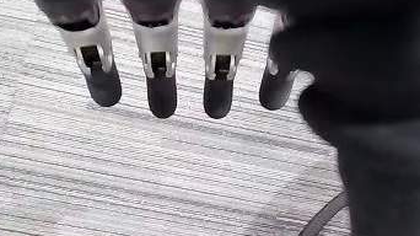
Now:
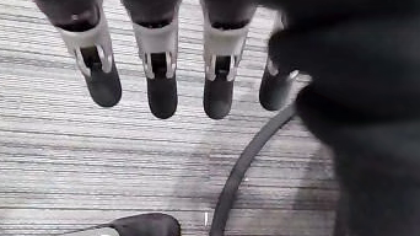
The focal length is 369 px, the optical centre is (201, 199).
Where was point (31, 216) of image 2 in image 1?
out of view
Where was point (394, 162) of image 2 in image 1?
on the gripper
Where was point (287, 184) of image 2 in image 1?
out of view
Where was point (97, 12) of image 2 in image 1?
on the gripper
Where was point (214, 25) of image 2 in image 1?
on the gripper
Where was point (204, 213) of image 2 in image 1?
out of view
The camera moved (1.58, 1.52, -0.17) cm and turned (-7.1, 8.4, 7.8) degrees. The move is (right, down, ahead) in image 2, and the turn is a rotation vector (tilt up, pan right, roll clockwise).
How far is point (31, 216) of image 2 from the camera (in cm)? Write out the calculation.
In image 1: out of view, so can't triangulate
Depth by eye ≈ 52.2 cm
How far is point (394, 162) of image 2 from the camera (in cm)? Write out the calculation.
In image 1: it moves with the camera, so can't triangulate
Depth by eye ≈ 6.8 cm
